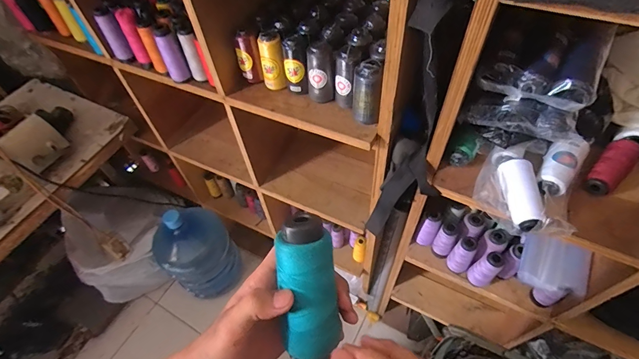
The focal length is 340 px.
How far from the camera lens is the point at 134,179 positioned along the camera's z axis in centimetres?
139.5

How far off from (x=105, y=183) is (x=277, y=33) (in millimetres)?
1021

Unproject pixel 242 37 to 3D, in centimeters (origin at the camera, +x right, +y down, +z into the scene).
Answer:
(-14.2, -26.1, 61.8)

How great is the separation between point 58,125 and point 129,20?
1.715ft

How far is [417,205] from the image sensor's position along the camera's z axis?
0.69 m

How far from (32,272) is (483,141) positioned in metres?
1.62

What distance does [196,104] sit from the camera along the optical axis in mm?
1030

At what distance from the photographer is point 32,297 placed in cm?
128.9

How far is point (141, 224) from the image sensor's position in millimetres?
1326

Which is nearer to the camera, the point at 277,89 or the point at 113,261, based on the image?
the point at 277,89

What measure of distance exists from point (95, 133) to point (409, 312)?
1.20m

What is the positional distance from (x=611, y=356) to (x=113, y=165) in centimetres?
163.0

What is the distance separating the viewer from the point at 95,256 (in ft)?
4.09

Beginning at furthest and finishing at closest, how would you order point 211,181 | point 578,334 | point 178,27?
point 211,181, point 578,334, point 178,27

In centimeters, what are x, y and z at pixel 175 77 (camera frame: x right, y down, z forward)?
(-31.0, -22.0, 72.3)

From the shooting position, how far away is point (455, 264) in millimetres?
749

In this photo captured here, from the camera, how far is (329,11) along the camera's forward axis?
65.8 centimetres

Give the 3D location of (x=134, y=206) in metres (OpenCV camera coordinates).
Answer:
(-0.717, 0.106, 1.300)

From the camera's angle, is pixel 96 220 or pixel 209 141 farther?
pixel 96 220

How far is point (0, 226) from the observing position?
0.83m

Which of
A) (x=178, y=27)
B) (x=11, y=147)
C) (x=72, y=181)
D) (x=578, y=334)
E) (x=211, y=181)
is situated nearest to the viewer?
(x=178, y=27)

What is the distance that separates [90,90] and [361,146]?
40.58 inches

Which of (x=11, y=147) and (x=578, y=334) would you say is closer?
(x=578, y=334)
